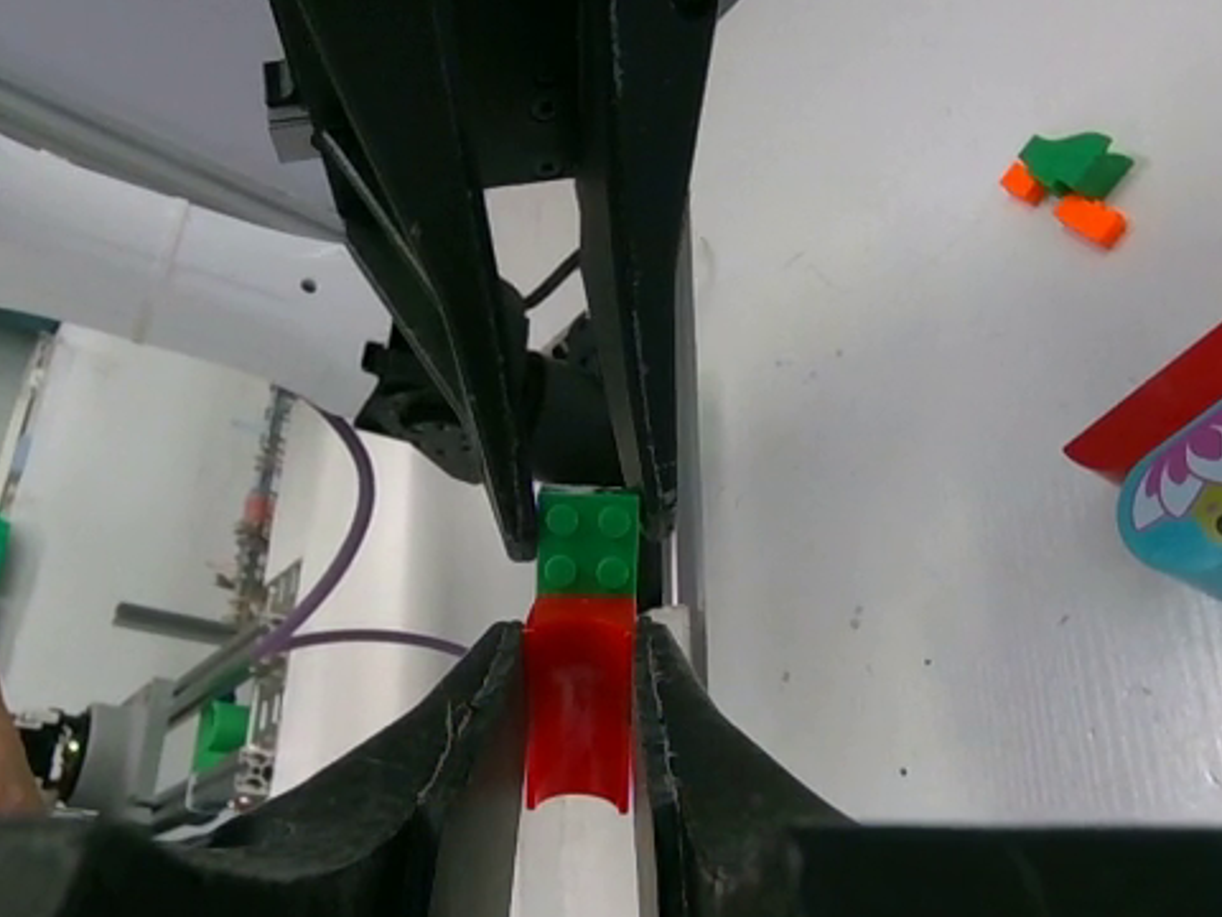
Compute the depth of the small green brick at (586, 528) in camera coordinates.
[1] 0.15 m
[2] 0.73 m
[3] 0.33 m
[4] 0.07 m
1
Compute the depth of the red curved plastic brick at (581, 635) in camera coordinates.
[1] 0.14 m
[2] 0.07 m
1
